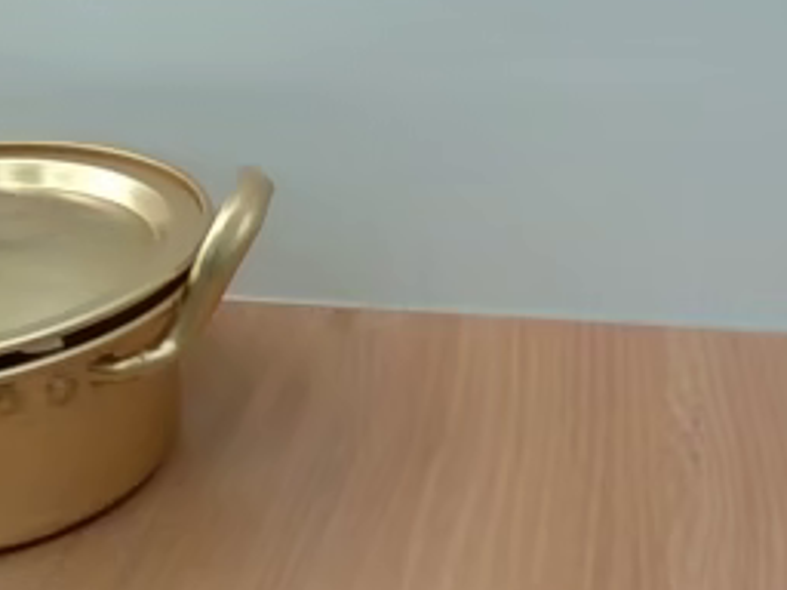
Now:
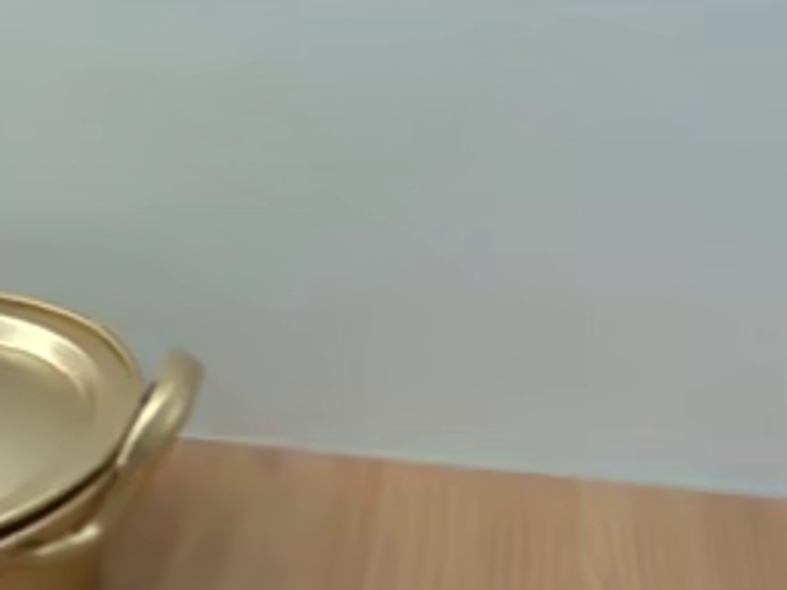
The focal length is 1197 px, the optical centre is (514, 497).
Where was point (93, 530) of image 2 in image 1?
[169, 346]
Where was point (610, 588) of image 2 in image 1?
[701, 422]
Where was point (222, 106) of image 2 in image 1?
out of view
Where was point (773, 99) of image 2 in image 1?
out of view
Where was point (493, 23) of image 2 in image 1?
out of view
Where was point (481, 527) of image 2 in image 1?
[563, 371]
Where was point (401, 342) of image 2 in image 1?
[473, 196]
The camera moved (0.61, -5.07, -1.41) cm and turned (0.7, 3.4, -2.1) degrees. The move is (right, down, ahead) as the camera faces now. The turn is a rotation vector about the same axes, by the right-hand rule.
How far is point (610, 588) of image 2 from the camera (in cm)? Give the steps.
Match in image 1: (701, 422)
Lens distortion: small
Without the rotation = (701, 422) rotated by (-0.7, -3.4, 2.1) degrees = (631, 443)
Shift in y = 443 - 588 = -145 px
Pixels from centre = 443 - 497 = -54 px
Depth = (focal length × move down - pixels from centre × move ahead) / shift = (1197 × (-5.07) - (-54) × (-1.41)) / (-145) = (-6068.79 - 76.14) / (-145) = -6144.93 / (-145) = 42.4 cm
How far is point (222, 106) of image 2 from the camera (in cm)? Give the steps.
Match in image 1: out of view, so can't triangulate
Estimated depth ≈ 42.4 cm
